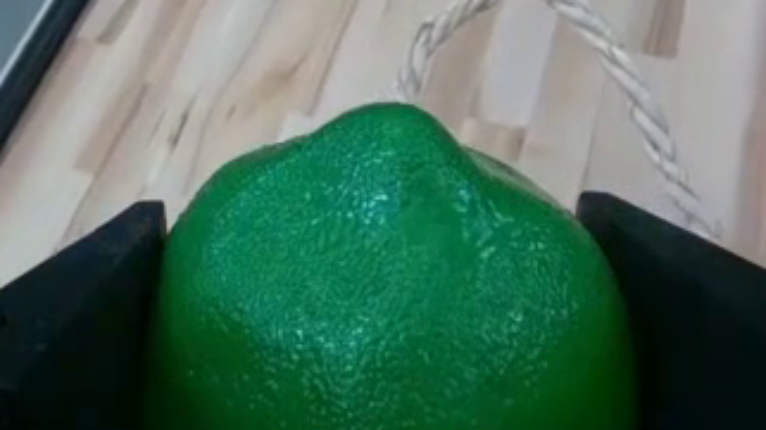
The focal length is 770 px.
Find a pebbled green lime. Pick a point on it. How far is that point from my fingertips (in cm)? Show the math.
Where the fingertips would meet: pixel (364, 237), depth ≈ 11.0 cm
Pebbled green lime: pixel (386, 310), depth ≈ 7.7 cm
Forward = object depth − fingertip depth = 7.7 − 11.0 = -3.3 cm
Right of the fingertips ≈ -0.1 cm
Down from the fingertips ≈ 0.2 cm
Straight-line distance = √(forward² + right² + down²) = √((-3.3)² + (-0.1)² + 0.2²) = 3.3 cm
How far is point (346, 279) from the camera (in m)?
0.08
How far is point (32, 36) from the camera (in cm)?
68.6
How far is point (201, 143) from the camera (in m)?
0.60
